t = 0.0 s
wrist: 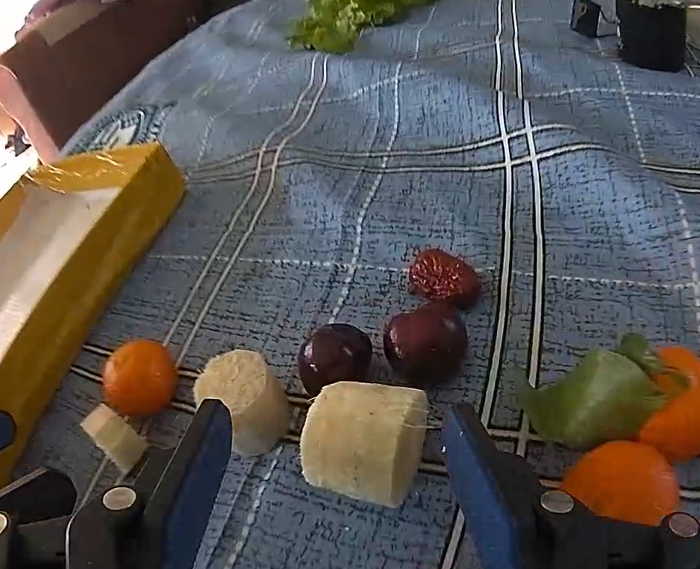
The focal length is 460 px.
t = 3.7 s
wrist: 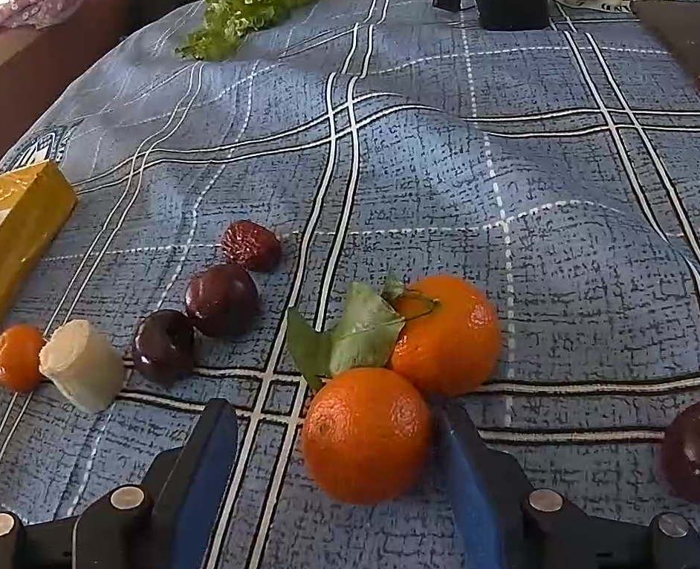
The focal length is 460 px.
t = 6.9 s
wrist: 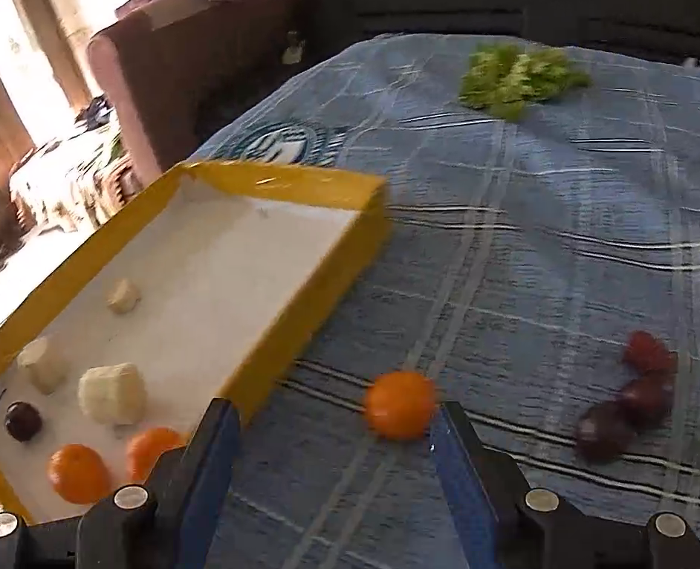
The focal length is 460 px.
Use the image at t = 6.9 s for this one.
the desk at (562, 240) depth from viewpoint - 28.5 cm
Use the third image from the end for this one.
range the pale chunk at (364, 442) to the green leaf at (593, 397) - 6.8 cm
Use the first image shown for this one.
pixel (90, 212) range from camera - 32.4 cm
